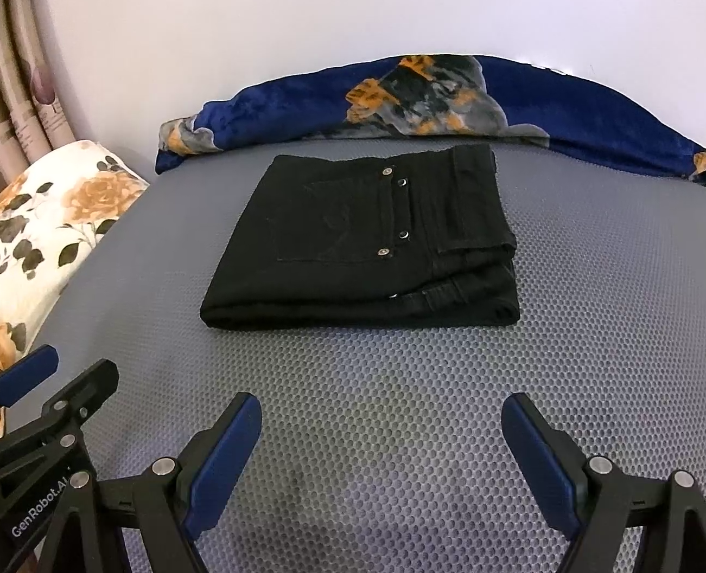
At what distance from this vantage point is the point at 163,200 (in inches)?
19.07

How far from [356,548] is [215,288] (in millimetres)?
225

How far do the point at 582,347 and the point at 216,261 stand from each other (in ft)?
1.17

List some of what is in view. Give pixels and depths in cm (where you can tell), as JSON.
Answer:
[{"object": "grey mesh bed cover", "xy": [628, 316]}, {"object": "blue floral blanket", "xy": [438, 105], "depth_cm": 39.8}]

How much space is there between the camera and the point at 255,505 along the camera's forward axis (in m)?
0.18

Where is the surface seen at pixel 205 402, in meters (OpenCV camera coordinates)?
(-0.118, 0.089, 0.234)

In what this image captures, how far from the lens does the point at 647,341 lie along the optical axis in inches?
7.45

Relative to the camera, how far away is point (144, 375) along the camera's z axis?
0.26m

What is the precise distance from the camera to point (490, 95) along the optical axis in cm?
36.1

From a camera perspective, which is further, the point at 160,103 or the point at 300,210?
the point at 160,103

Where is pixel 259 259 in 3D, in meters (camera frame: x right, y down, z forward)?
(-0.082, -0.024, 0.286)

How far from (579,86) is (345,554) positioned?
57.1 cm

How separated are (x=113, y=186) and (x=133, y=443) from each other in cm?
57.2

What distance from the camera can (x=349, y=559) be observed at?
0.483 ft

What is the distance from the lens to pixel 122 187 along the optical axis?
1.828 ft

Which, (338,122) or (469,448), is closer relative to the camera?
(469,448)

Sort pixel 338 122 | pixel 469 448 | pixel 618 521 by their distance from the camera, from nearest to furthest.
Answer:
1. pixel 618 521
2. pixel 469 448
3. pixel 338 122

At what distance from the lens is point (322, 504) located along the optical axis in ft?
0.57
